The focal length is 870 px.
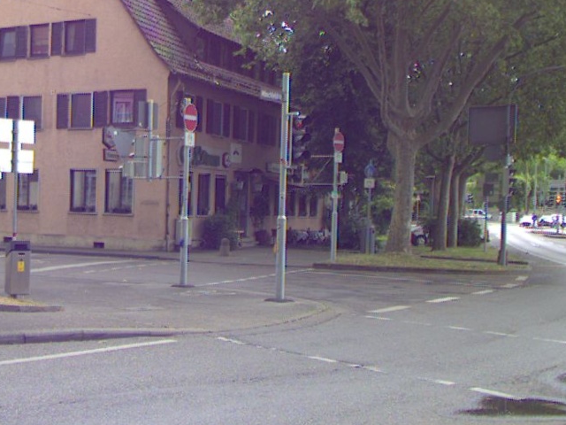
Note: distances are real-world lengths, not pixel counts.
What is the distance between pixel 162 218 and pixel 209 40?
9485 millimetres

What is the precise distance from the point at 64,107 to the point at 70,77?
1.17 m

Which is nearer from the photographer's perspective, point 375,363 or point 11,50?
point 375,363

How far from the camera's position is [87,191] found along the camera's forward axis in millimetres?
33700

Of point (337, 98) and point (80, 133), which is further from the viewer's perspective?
point (337, 98)

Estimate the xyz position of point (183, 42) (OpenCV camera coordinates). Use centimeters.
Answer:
(-410, -670, 3583)

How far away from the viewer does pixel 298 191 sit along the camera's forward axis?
155 feet

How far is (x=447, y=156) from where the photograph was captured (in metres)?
48.5

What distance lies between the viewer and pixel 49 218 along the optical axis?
33.9 meters

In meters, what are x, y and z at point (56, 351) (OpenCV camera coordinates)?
(-2.34, 1.40, 8.83)

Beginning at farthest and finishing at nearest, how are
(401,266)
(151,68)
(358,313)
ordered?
(151,68) > (401,266) > (358,313)

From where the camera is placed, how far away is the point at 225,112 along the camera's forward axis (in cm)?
3755

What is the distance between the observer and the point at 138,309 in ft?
41.9

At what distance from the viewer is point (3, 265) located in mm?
13490

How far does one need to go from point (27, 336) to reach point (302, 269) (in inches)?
594

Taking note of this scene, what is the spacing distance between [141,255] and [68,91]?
9739mm

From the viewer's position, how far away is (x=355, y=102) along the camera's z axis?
124 ft

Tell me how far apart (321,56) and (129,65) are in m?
10.5

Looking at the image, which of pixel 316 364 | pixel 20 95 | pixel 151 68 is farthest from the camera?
pixel 20 95

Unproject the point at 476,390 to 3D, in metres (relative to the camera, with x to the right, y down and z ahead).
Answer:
(1.65, 1.52, 8.42)

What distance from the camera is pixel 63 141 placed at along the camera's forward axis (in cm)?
3364

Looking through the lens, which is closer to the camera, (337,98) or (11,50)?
(11,50)

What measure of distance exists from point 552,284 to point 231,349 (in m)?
13.9
